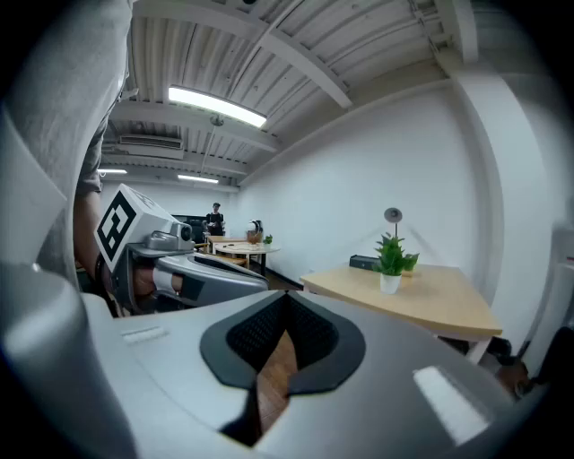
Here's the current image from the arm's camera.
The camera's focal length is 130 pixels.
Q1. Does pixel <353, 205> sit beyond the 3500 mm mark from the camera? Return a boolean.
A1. false

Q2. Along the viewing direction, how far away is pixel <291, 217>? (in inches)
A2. It's 92.7 in away.

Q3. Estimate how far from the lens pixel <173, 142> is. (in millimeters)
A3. 1825 mm or so.

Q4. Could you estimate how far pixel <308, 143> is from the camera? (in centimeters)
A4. Close to 202.5 cm.

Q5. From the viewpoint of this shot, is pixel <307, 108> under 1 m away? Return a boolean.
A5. false

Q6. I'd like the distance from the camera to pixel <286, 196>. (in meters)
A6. 2.442 m, roughly.

